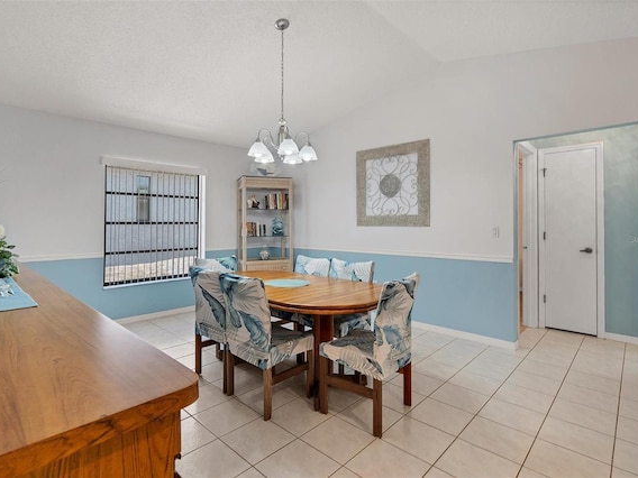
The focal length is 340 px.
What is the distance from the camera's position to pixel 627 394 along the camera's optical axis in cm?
254

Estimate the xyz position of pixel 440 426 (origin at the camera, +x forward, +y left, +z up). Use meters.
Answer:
(2.11, -0.75, -1.16)

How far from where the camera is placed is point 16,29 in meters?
2.40

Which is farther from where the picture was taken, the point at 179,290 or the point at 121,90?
the point at 179,290

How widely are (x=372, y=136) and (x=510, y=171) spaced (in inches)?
67.2

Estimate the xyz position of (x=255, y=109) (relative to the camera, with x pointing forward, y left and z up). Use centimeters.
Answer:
(413, 78, 158)

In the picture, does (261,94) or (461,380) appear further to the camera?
(261,94)

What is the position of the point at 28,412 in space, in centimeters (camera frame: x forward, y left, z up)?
(58, 50, -30)

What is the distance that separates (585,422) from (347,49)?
3.49m

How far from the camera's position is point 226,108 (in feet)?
13.0

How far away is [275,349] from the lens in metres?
2.17

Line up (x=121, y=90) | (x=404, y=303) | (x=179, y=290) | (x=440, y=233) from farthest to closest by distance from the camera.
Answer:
1. (x=179, y=290)
2. (x=440, y=233)
3. (x=121, y=90)
4. (x=404, y=303)

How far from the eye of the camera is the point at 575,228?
3882 mm

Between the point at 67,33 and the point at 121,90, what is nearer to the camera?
the point at 67,33

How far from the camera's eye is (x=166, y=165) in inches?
173

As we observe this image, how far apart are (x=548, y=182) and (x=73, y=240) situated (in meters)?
5.47

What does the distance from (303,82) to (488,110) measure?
1955mm

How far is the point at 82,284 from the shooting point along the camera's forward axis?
378 centimetres

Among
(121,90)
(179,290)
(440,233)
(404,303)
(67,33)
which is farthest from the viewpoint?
(179,290)

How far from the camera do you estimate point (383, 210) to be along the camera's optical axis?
4.32 m

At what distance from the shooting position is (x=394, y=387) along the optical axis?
2.61m

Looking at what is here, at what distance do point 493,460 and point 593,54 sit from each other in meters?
3.31

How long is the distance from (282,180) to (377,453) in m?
3.97
